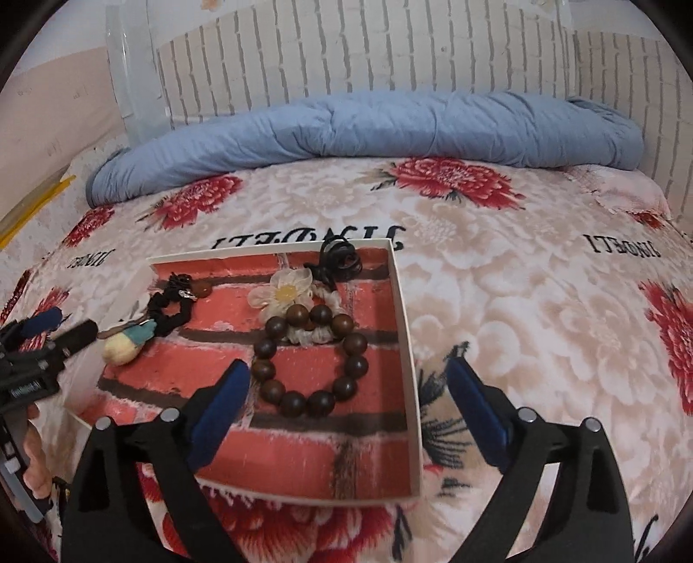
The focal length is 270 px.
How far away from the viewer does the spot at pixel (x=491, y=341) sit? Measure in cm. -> About 20.9 centimeters.
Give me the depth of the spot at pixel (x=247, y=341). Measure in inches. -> About 9.1 inches.
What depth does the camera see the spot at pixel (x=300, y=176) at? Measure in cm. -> About 53.3 centimeters.
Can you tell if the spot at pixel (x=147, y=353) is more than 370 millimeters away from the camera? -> No.
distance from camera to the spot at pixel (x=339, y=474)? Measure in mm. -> About 145 millimeters.
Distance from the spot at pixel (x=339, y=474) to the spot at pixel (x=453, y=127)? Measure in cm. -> About 67.2 centimeters.
